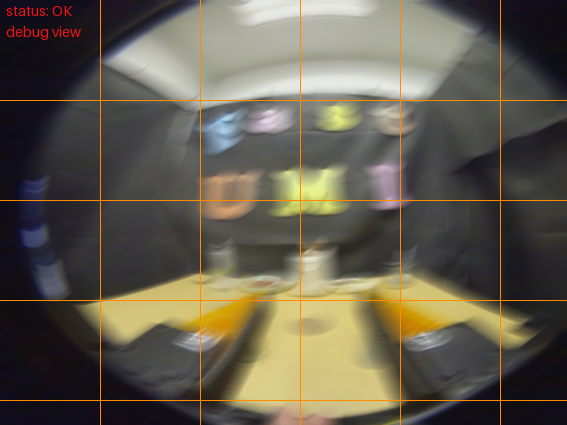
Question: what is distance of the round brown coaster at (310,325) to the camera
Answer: about 39.5 centimeters

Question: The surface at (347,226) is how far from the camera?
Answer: about 95.1 centimeters

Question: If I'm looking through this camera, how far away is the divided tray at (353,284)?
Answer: about 64.4 centimeters

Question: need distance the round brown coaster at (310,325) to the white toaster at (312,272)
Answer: about 24.7 centimeters

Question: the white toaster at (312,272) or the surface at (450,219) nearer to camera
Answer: the white toaster at (312,272)

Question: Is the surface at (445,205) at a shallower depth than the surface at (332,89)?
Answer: yes

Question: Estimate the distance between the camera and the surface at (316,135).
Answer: about 105.9 centimeters

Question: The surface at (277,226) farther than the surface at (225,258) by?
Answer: about 24.5 centimeters

